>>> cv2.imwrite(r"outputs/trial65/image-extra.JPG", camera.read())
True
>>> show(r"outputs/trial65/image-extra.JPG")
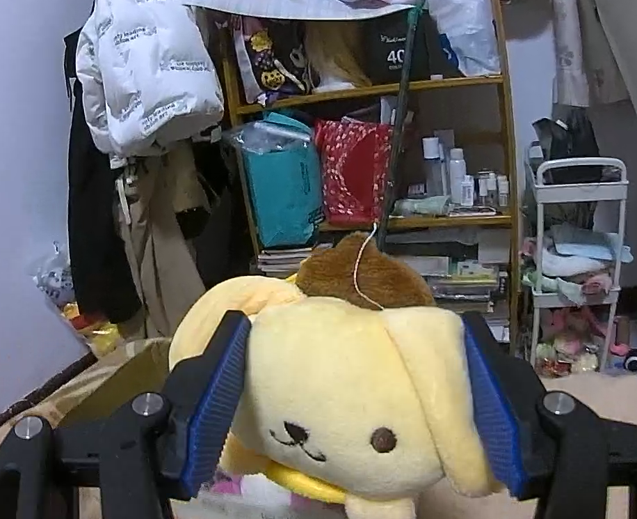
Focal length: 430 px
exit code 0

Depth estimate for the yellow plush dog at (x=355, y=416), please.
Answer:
approx. 93 millimetres
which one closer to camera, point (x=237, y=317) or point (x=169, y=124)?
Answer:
point (x=237, y=317)
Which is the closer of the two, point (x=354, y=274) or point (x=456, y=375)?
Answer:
point (x=456, y=375)
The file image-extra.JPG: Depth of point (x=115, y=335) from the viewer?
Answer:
approx. 1133 millimetres
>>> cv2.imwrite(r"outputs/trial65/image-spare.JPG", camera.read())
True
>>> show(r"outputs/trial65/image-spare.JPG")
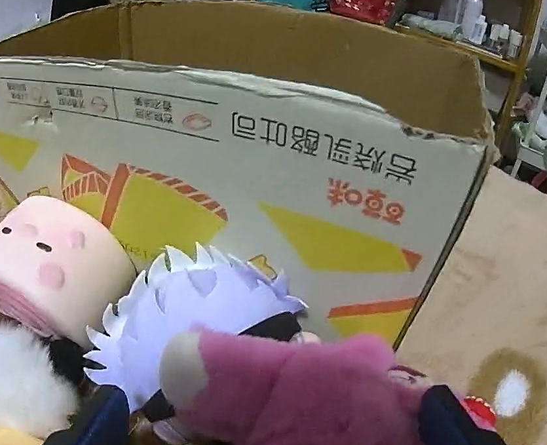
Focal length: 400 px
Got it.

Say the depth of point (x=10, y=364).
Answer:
approx. 117 millimetres
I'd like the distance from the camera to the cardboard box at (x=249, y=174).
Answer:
approx. 134 millimetres
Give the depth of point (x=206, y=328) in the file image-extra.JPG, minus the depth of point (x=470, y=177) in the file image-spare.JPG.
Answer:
24 millimetres
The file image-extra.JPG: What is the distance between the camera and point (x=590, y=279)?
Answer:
approx. 753 millimetres
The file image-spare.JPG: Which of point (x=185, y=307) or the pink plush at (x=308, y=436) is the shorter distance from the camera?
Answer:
the pink plush at (x=308, y=436)
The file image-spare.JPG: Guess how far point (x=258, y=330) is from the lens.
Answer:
approx. 135 millimetres
